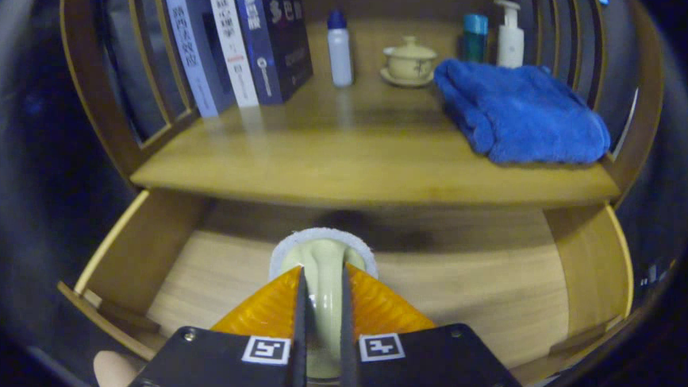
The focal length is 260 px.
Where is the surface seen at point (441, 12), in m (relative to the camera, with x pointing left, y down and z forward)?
(-0.183, -0.356, 0.324)

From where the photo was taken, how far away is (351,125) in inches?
10.92

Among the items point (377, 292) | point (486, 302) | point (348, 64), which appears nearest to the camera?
point (377, 292)

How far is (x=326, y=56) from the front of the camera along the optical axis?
0.42 metres

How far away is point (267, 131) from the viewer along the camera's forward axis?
0.919ft

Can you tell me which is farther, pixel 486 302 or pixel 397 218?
pixel 397 218

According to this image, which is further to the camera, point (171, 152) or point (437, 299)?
point (171, 152)

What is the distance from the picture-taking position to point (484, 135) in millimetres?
198

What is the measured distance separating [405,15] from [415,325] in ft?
1.61

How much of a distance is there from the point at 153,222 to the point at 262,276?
0.481 feet

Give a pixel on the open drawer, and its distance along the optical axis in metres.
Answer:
[485, 297], 0.223 metres

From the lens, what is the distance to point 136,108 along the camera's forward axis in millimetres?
446

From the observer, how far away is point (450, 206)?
18.3cm

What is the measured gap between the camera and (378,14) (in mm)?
347

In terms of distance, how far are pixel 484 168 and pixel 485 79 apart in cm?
12.1

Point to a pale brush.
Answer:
(321, 265)

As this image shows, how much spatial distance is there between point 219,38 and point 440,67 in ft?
0.99

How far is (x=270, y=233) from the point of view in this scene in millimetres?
316

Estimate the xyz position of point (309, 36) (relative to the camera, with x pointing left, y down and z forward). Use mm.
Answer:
(59, -326, 391)

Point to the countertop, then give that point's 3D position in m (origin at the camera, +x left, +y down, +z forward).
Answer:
(358, 161), at (-0.013, -0.031, 0.224)
